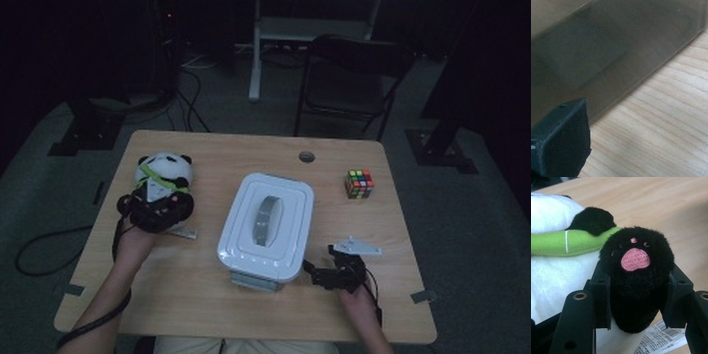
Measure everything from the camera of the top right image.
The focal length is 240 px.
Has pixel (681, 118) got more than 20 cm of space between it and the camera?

No

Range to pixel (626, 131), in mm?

That's 139 mm.

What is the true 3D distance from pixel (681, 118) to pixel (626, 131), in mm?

About 33 mm, straight-line.

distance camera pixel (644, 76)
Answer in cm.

Maybe 15.8 cm.

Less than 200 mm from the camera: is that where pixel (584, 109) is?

Yes

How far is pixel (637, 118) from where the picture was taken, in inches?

About 5.6 in.

